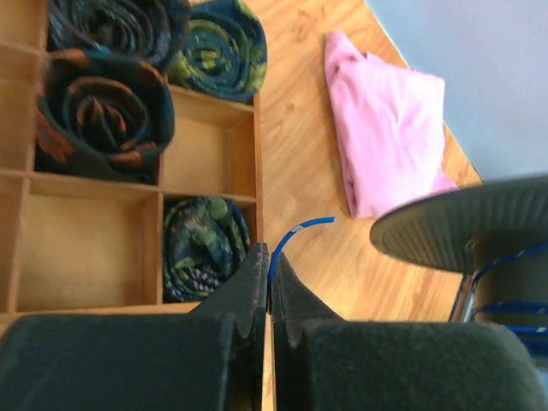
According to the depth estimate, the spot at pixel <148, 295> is 10.7 inches from the camera.
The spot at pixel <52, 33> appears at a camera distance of 9.6 inches.
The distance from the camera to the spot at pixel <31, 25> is 11.0 inches.
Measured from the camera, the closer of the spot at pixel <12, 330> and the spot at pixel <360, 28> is the spot at pixel <12, 330>.
